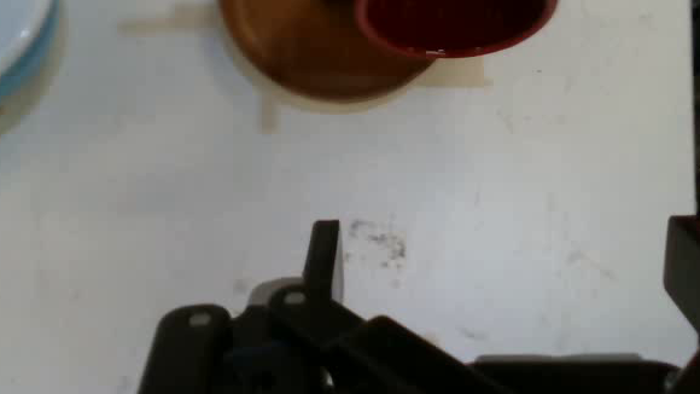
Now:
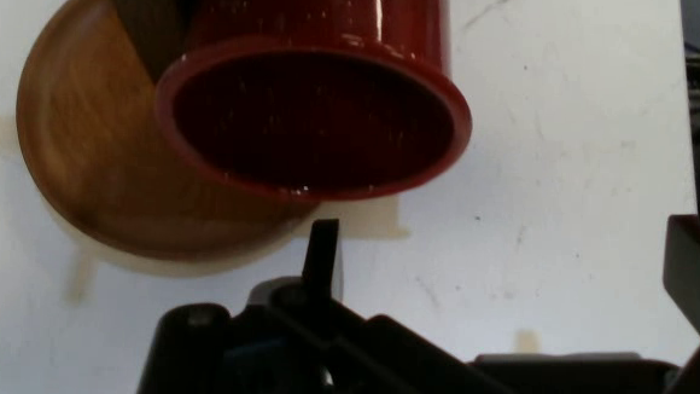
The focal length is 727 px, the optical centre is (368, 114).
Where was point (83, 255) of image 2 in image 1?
[268, 101]
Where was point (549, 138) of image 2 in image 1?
[590, 14]
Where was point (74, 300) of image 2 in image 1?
[267, 128]
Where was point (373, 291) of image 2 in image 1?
[469, 121]
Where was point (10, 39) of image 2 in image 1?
out of view
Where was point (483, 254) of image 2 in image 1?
[544, 95]
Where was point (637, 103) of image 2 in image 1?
out of view
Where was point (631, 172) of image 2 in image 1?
[648, 37]
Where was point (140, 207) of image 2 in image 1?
[309, 65]
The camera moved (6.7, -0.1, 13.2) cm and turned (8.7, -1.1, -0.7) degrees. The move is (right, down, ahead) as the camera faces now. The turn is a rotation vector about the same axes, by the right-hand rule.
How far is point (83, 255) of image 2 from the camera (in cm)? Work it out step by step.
In image 1: (268, 101)
Lens distortion: small
Without the rotation = (268, 101) rotated by (-8.7, 1.1, 0.7) degrees = (281, 211)
Parallax in x = 281 - 83 = 198 px
Pixels from centre = 281 - 368 = -87 px
Depth = (focal length * move right - pixels from centre * move ahead) / parallax = (727 * 6.7 - (-87) * 13.2) / 198 = (4870.9 - (-1148.4)) / 198 = 6019.3 / 198 = 30.4 cm
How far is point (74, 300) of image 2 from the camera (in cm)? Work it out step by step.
In image 1: (267, 128)
Lens distortion: small
Without the rotation = (267, 128) rotated by (-8.7, 1.1, 0.7) degrees = (279, 238)
Parallax in x = 279 - 74 = 205 px
Pixels from centre = 279 - 368 = -89 px
Depth = (focal length * move right - pixels from centre * move ahead) / parallax = (727 * 6.7 - (-89) * 13.2) / 205 = (4870.9 - (-1174.8)) / 205 = 6045.7 / 205 = 29.5 cm
